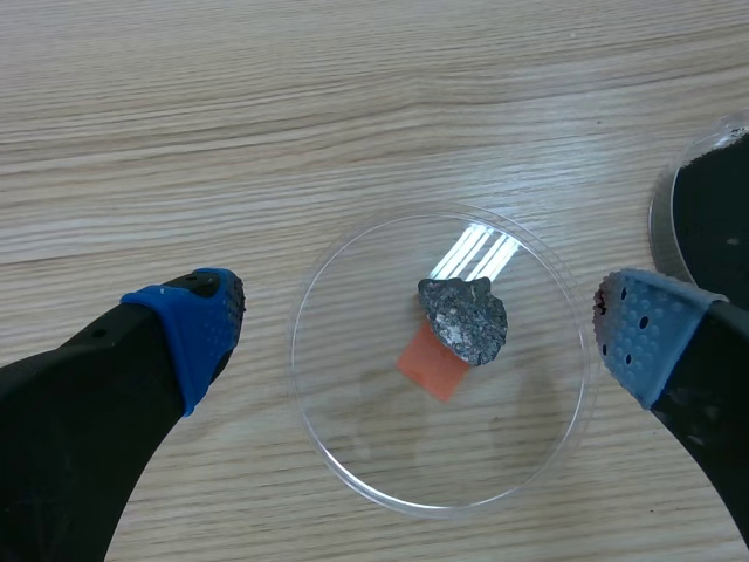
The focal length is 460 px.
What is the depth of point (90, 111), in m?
0.166
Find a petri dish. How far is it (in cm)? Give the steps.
Location: (417, 453)
Edge pixels: (404, 209), (474, 512)
Apparent span = √((474 - 404)² + (512 - 209)²) = 311 px
True span ≈ 9.7 cm
Depth = focal length · true span / apparent span = 460 · 9.7 / 311 = 14.3 cm
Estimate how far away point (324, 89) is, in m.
0.168
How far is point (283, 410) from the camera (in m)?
0.140
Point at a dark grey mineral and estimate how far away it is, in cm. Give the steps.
Location: (466, 315)
Edge pixels: (450, 278), (488, 361)
Apparent span = √((488 - 450)² + (361 - 278)²) = 91 px
True span ≈ 2.8 cm
Depth = focal length · true span / apparent span = 460 · 2.8 / 91 = 14.2 cm
